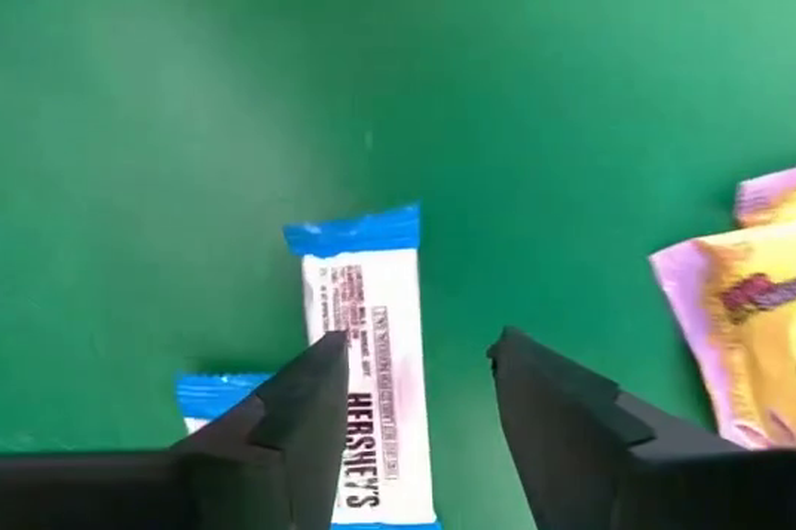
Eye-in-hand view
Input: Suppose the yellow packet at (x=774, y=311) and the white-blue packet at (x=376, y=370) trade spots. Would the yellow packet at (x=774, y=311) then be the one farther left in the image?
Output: yes
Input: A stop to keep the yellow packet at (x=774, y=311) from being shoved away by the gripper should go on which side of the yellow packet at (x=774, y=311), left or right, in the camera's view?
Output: right
